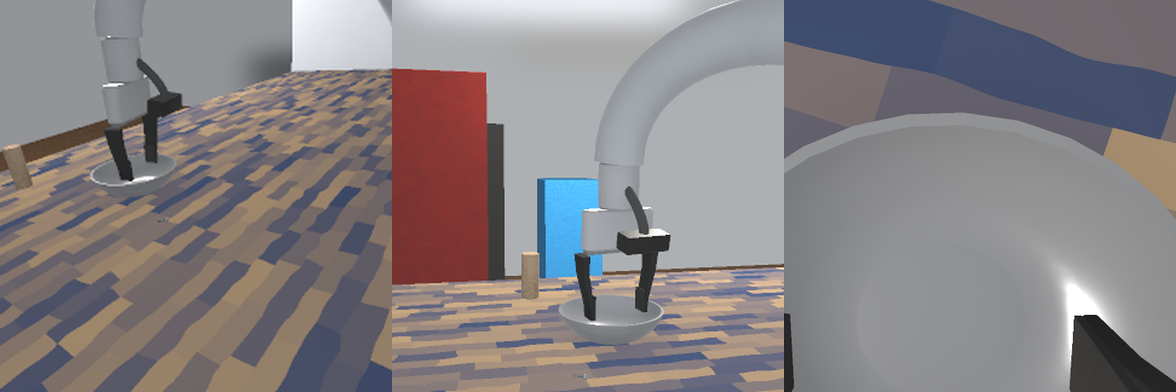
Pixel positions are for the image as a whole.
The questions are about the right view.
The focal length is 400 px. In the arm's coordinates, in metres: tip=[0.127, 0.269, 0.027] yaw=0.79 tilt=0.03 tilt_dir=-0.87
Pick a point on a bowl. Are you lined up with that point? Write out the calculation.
Bowl: pixel (942, 262)
Going straight down, the gripper lands at: (932, 299)
Offset right in the image: about 0.003 m
Offset up in the image: about 0.014 m
Image right, in the arm's axes = (cos(yaw), sin(yaw)) = (cos(0.79), sin(0.79)) = (0.704, 0.710)
Image up, in the arm's axes = (-sin(yaw), cos(yaw)) = (-0.710, 0.704)
Move = offset right * image right + offset up * image up = 0.003 * (0.704, 0.710) + 0.014 * (-0.710, 0.704) = (-0.008, 0.012) m
New position = tip + move = (0.127, 0.269) + (-0.008, 0.012) = (0.119, 0.281) m
Distance to move = sqrt((-0.008)^2 + 0.012^2) = 0.014 m
Lined up (within 0.02 m)? 0.014 < 0.02, so yes
